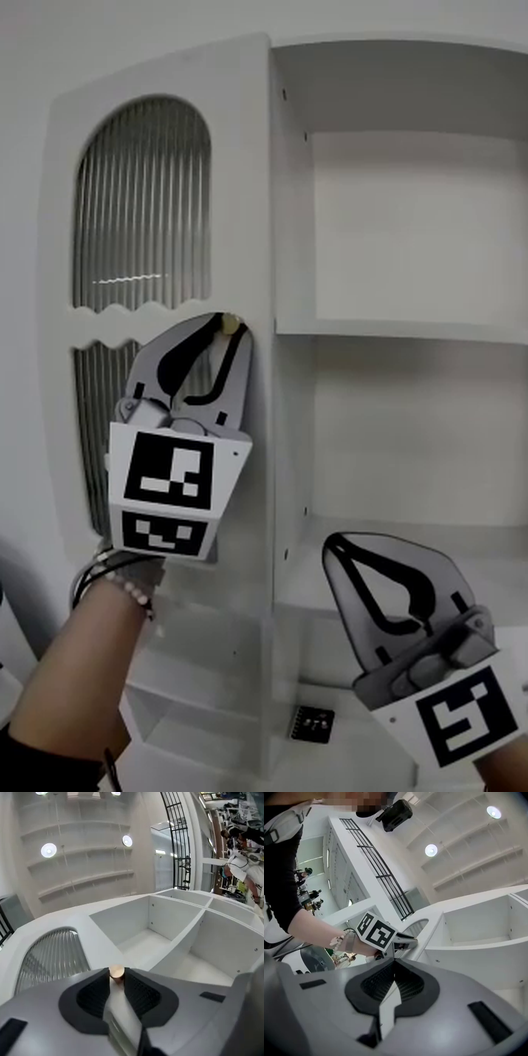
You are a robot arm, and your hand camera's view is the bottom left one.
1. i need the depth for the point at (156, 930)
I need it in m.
Around 0.622 meters
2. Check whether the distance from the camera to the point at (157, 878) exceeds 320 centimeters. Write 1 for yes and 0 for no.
1
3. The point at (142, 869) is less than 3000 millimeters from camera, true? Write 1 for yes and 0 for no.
0
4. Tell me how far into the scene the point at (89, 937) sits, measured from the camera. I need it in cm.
Around 19.6 centimeters
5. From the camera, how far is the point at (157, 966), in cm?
Around 15.4 centimeters
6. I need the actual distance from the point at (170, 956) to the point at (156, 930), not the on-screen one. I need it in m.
Around 0.448 meters
